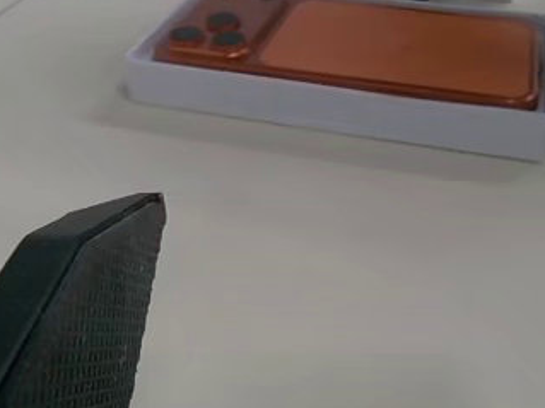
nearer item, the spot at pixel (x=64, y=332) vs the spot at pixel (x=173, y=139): the spot at pixel (x=64, y=332)
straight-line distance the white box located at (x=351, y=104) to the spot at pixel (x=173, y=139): 68 millimeters
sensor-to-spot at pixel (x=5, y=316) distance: 68 millimeters
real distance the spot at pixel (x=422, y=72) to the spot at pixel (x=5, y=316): 213 millimeters
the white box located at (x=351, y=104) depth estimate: 250 millimeters
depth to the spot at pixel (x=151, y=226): 98 millimeters
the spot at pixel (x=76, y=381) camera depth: 73 millimeters
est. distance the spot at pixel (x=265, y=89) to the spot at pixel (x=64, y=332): 196 millimeters
